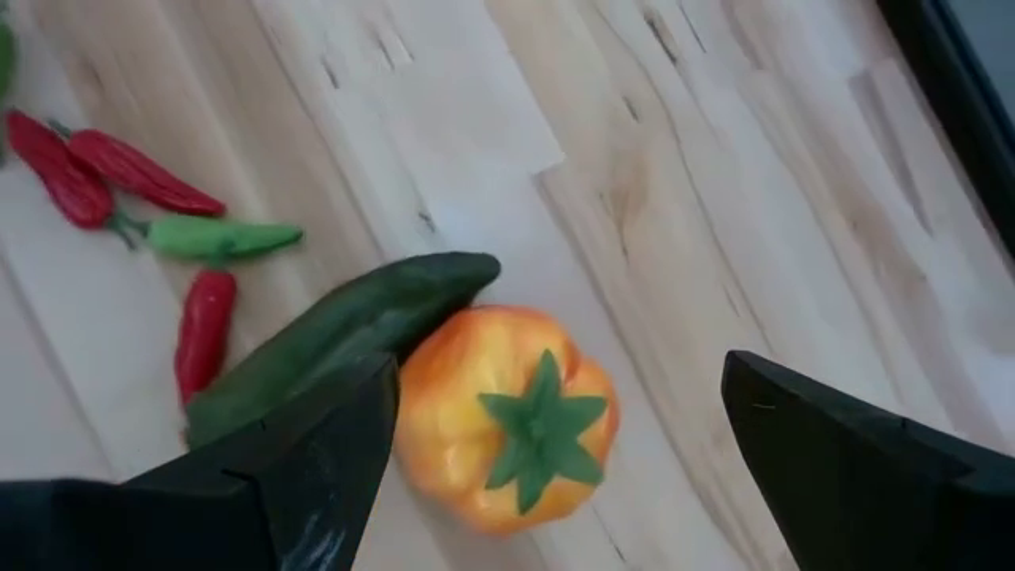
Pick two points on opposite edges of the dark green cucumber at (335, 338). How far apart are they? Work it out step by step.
Real size ≈ 12.1 cm
Endpoints: (185, 408), (499, 262)
Apparent size = √((499 - 185)² + (408 - 262)²) = 346 px
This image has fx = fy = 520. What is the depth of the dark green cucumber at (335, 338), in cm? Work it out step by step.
Depth = focal length · real size / apparent size = 520 · 12.1 / 346 = 18.2 cm
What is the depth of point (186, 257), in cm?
19.5
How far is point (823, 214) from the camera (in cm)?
27.7
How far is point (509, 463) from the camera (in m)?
0.157
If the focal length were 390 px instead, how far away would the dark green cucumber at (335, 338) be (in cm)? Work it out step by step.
Depth = focal length · real size / apparent size = 390 · 12.1 / 346 = 13.6 cm
